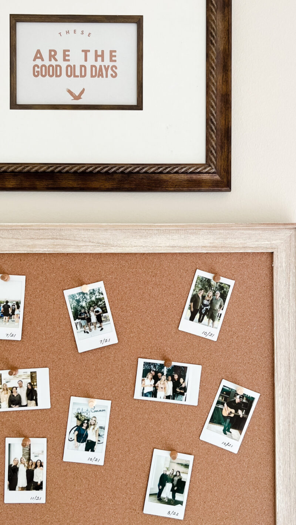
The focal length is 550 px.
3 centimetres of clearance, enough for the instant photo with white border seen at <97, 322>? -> no
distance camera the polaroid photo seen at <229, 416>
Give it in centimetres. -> Maybe 72.7 centimetres.
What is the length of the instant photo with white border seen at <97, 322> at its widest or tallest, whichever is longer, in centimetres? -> 8.4 centimetres, roughly.
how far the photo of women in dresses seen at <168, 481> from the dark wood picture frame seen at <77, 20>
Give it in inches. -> It's about 24.3 inches.
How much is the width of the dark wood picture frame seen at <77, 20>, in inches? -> I'd put it at 6.7 inches.
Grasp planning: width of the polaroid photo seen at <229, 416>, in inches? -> It measures about 2.1 inches.
